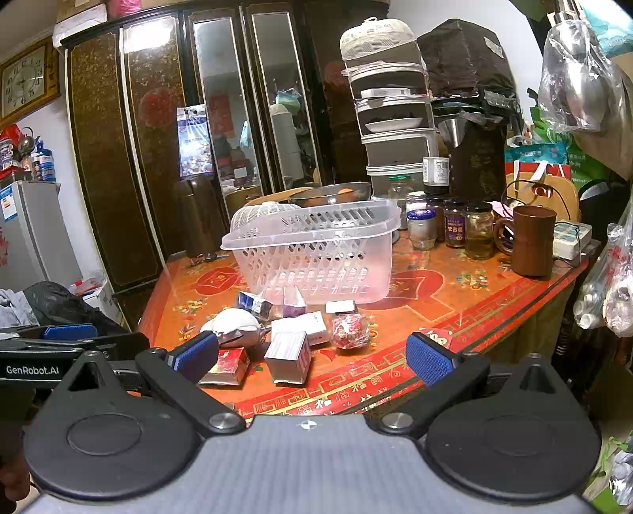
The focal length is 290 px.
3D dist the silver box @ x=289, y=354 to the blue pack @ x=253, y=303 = 16.5 cm
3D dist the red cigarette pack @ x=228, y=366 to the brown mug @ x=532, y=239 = 49.7 cm
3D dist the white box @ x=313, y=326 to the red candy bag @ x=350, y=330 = 5.2 cm
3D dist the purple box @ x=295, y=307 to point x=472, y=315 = 25.2 cm
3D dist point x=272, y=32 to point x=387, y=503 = 173.8 cm
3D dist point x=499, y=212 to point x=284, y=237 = 45.3 cm
